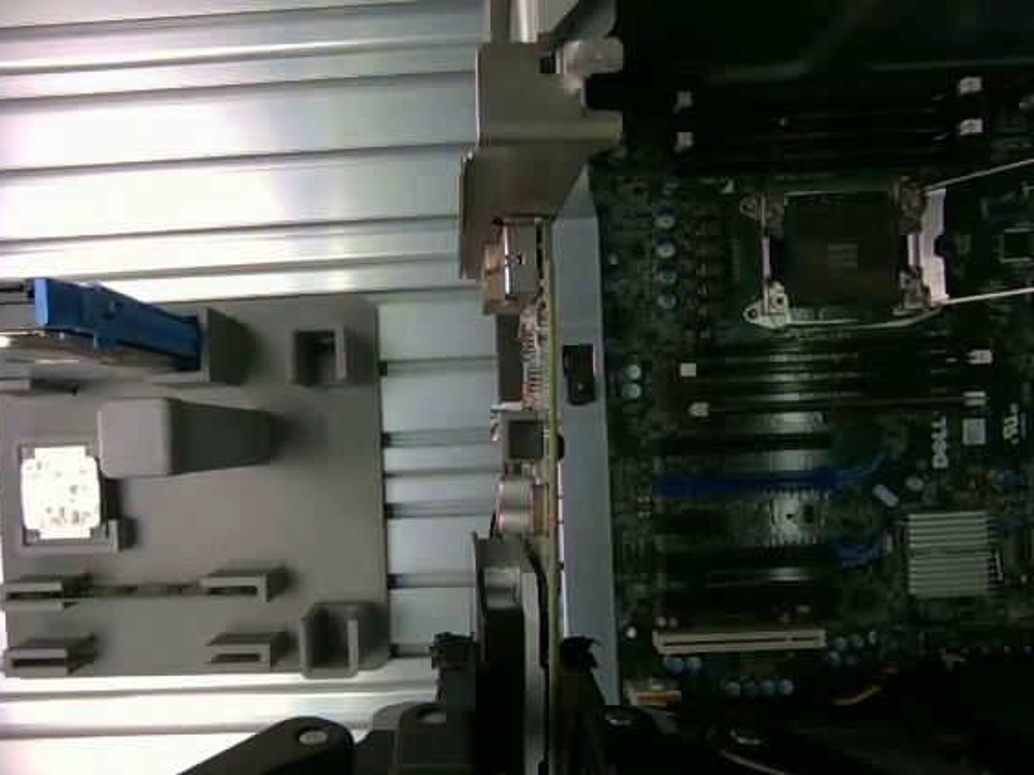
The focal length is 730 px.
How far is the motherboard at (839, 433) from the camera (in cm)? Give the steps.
Real size ≈ 30.2 cm
Endpoints: (825, 108), (852, 698)
Size in pixels = √((852 - 825)² + (698 - 108)²) = 591 px
Depth = focal length × real size / size in pixels = 730 × 30.2 / 591 = 37.3 cm
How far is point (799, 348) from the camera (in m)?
0.376
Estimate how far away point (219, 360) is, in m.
0.374
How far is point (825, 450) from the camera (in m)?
0.377
